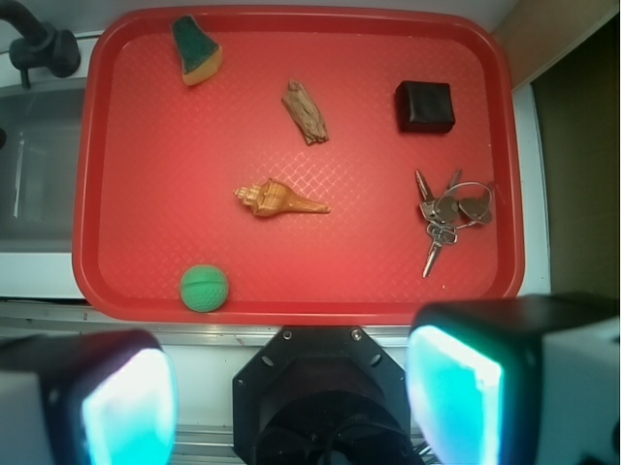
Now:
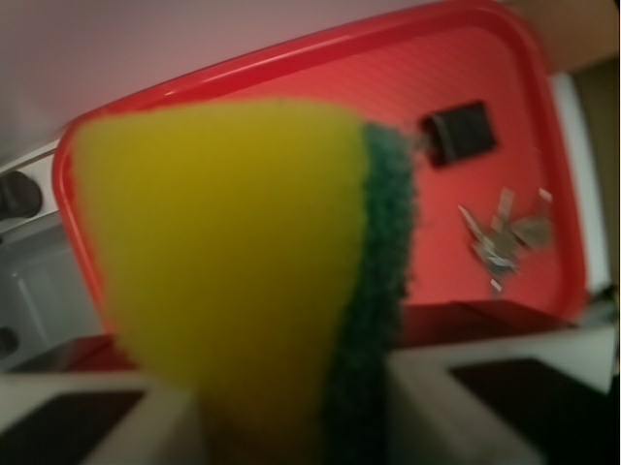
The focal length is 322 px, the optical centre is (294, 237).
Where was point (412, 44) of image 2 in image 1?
[406, 40]
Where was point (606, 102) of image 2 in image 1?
[558, 120]
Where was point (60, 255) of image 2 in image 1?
[71, 114]
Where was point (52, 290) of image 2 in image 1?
[49, 141]
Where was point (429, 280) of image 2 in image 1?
[375, 224]
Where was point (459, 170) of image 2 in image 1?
[421, 140]
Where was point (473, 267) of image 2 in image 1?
[417, 226]
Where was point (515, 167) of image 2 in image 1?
[470, 153]
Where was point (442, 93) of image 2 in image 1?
[420, 79]
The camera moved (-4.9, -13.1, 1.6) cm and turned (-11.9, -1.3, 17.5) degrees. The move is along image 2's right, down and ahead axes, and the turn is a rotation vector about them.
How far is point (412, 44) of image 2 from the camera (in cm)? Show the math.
Match in image 1: (406, 40)
Lens distortion: too large to triangulate
Estimated depth ≈ 24.5 cm
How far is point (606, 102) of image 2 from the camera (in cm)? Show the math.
Match in image 1: (558, 120)
Lens distortion: too large to triangulate
Estimated depth ≈ 23.2 cm
